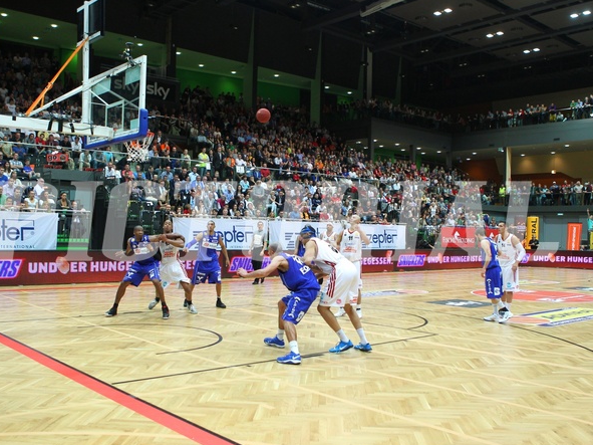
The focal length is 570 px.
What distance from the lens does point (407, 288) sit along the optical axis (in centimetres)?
1958

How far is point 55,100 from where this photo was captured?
1201cm

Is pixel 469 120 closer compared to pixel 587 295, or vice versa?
pixel 587 295

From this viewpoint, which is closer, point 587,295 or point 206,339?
point 206,339

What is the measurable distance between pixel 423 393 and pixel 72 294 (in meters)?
11.6

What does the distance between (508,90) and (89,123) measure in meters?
45.4

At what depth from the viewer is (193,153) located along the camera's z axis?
1054 inches

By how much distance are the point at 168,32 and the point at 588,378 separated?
29760 millimetres

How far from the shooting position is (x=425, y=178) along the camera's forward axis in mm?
38990

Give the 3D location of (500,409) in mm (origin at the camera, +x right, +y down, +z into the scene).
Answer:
(2133, 1958, 6009)

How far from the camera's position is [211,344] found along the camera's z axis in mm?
9063

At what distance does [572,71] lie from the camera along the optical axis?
4682 centimetres

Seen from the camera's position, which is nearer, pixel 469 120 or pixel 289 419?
pixel 289 419

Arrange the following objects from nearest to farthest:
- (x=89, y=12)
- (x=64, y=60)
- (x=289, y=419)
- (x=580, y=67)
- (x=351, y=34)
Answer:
1. (x=289, y=419)
2. (x=89, y=12)
3. (x=64, y=60)
4. (x=351, y=34)
5. (x=580, y=67)

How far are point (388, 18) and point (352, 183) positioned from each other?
18.0 meters

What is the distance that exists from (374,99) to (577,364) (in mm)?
38252

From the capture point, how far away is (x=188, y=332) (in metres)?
9.96

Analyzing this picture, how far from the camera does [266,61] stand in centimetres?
3738

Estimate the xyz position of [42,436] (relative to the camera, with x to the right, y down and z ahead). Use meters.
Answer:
(-2.20, 1.86, 4.83)

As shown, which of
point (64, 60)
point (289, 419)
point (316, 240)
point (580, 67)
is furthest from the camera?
point (580, 67)

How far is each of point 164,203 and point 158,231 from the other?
1.16 meters

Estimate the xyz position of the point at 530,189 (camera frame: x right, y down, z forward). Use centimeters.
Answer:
(1673, -237, 4122)

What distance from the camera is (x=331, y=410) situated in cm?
582
